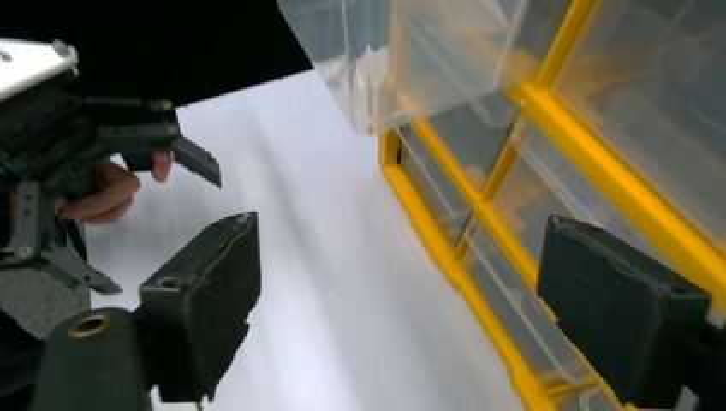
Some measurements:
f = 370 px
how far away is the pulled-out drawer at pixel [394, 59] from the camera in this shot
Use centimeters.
It's 13 centimeters away.
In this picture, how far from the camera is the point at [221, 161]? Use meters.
0.42 meters from the camera.
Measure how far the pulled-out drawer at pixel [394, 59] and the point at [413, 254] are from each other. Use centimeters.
Roughly 26 centimeters.
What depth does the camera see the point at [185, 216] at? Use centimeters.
It's about 39 centimeters away.
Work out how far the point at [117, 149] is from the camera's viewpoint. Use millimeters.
The depth is 248 millimeters.
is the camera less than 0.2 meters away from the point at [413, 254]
No
